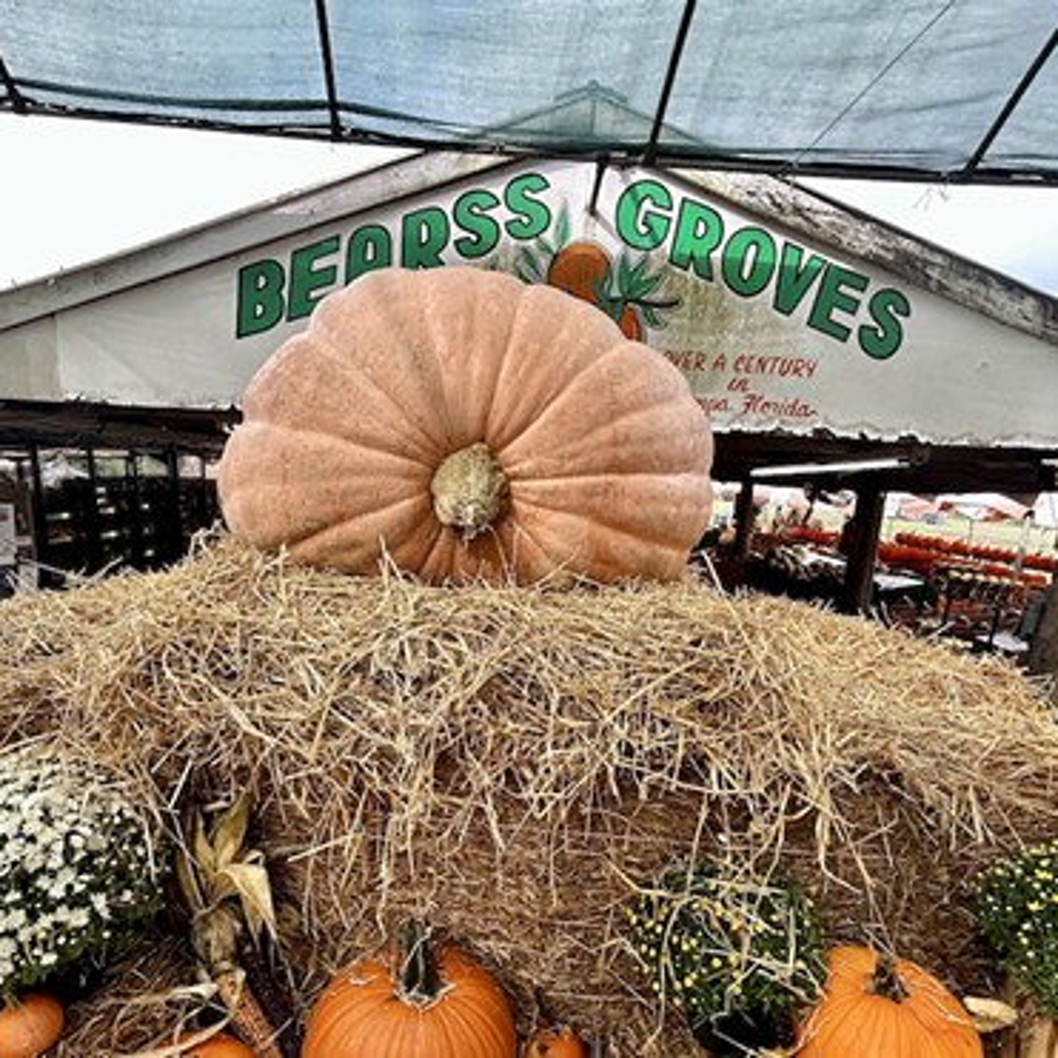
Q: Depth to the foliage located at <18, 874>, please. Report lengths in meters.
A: The camera is separated from the foliage located at <18, 874> by 1.3 m.
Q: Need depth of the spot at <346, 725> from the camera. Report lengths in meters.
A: As far as I can tell, the spot at <346, 725> is 1.3 m from the camera.
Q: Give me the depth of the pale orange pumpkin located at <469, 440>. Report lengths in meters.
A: The image puts the pale orange pumpkin located at <469, 440> at a depth of 1.7 m.
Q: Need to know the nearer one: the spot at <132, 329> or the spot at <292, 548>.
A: The nearer to the camera, of the spot at <132, 329> and the spot at <292, 548>, is the spot at <292, 548>.
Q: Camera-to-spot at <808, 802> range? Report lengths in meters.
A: From where the picture was taken, the spot at <808, 802> is about 1.3 m away.
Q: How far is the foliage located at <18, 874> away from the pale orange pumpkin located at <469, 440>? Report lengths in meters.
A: The pale orange pumpkin located at <469, 440> lies at a distance from the foliage located at <18, 874> of about 1.1 m.
